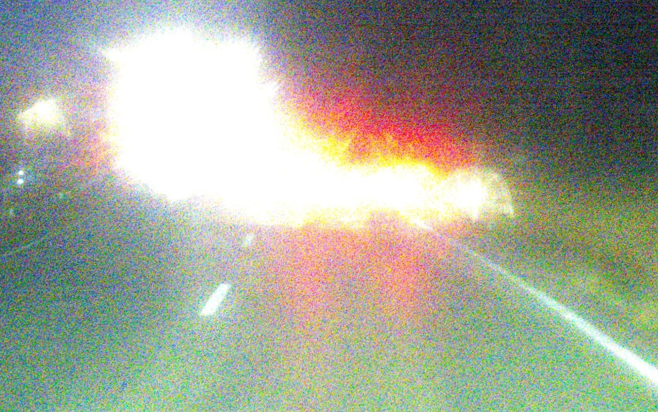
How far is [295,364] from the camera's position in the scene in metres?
13.9

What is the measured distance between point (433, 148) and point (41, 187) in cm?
885

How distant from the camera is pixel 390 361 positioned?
13.9m

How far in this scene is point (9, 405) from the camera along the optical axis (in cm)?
1119

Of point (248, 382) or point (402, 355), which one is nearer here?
point (248, 382)

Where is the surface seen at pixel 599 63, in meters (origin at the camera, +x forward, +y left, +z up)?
(50.04, -7.36, 3.85)

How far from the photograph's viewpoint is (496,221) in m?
37.1

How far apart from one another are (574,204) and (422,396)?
24107mm

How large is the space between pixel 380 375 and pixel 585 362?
1.92 meters

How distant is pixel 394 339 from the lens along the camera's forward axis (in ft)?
51.8

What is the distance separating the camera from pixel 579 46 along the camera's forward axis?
49573 millimetres

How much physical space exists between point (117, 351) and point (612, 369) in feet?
12.5

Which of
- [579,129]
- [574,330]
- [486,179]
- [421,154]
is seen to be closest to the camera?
[574,330]

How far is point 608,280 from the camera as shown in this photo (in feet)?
66.5

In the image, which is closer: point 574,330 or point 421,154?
point 574,330

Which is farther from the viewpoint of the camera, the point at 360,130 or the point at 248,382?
the point at 360,130

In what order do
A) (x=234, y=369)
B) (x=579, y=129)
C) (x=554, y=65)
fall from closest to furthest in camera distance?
(x=234, y=369)
(x=579, y=129)
(x=554, y=65)

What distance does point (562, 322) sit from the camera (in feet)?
54.8

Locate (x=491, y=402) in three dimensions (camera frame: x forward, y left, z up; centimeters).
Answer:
(1139, -100, -120)

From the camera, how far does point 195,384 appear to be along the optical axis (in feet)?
40.2

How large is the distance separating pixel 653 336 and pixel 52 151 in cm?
2147

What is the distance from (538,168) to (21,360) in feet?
96.6

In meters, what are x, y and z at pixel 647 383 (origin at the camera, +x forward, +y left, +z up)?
(12.81, -2.22, -1.23)
